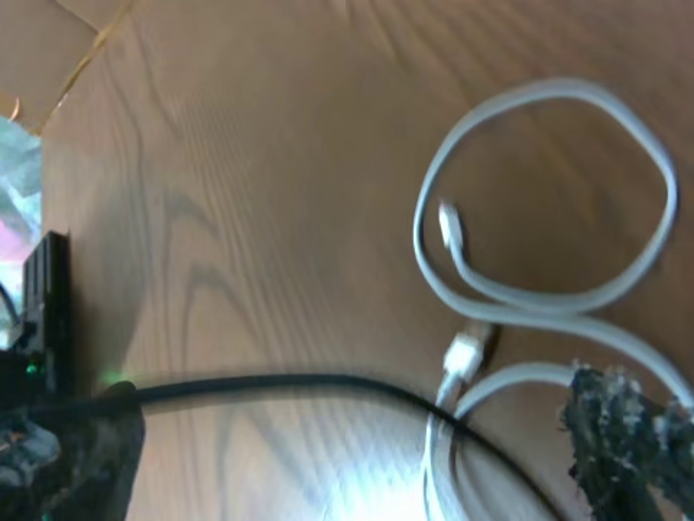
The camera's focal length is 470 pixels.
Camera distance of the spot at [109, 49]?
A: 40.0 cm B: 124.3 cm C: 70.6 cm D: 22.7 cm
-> C
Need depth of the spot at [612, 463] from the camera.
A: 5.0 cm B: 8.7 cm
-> B
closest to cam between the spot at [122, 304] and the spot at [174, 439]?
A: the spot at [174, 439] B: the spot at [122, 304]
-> A
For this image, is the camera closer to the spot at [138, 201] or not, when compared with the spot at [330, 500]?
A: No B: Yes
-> A
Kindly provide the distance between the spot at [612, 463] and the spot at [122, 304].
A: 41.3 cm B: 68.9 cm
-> A
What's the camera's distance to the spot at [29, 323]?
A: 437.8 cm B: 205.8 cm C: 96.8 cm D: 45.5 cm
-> D
